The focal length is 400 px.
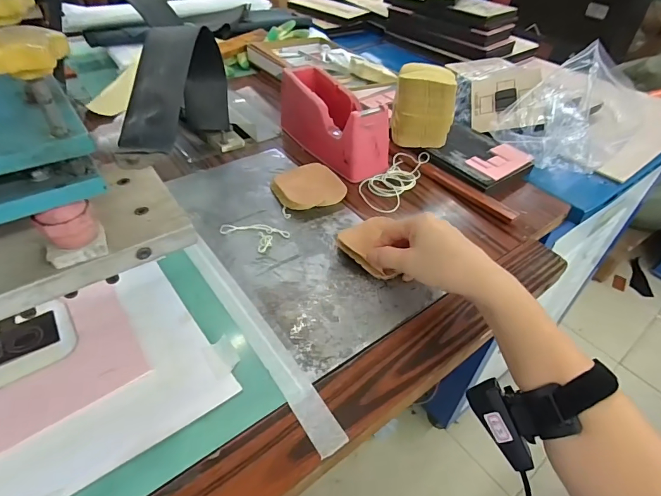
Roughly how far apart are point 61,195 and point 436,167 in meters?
0.449

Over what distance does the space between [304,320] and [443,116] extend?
35.3 cm

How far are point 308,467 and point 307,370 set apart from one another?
7.5cm

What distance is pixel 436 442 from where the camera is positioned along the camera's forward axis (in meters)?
1.023

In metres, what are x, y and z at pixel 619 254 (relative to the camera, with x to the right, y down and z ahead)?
(1.068, 0.022, 1.414)

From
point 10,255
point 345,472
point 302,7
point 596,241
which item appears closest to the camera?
point 10,255

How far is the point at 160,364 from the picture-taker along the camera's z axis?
34.1 cm

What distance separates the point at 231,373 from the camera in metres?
0.340

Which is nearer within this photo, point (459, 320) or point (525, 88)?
point (459, 320)

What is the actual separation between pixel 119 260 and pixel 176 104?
0.655 feet

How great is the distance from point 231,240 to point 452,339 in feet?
0.859

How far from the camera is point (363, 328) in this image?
1.231ft

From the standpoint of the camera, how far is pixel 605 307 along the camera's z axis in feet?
4.512

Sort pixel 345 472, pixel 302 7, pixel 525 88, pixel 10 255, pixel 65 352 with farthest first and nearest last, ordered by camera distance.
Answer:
pixel 302 7 → pixel 345 472 → pixel 525 88 → pixel 65 352 → pixel 10 255

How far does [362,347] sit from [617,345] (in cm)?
132.5

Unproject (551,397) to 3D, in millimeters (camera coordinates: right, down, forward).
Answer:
(164, 111, 286)

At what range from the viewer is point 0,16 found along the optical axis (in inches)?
10.05

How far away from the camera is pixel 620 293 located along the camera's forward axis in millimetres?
1414

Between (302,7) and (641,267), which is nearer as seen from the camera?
(302,7)

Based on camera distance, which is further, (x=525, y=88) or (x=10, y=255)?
(x=525, y=88)

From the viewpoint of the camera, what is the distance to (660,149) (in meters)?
0.627

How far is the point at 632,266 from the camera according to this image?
1480 millimetres

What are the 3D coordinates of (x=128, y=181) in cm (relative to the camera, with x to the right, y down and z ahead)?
(-17.4, -5.8, 35.4)
